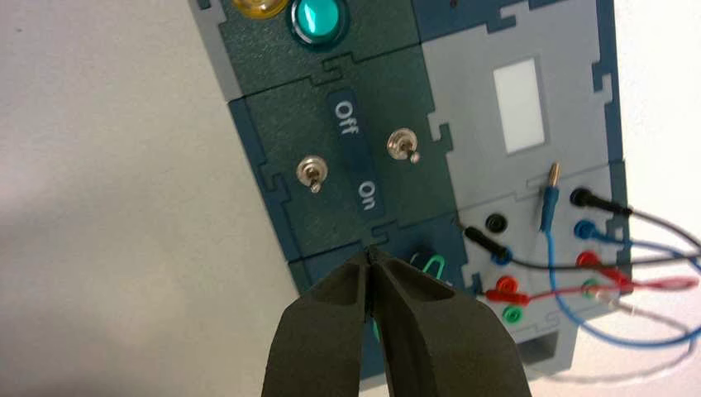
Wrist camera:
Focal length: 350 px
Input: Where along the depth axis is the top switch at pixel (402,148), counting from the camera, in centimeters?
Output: The top switch at pixel (402,148) sits about 20 cm away.
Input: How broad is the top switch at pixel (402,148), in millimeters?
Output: Probably around 17 mm.
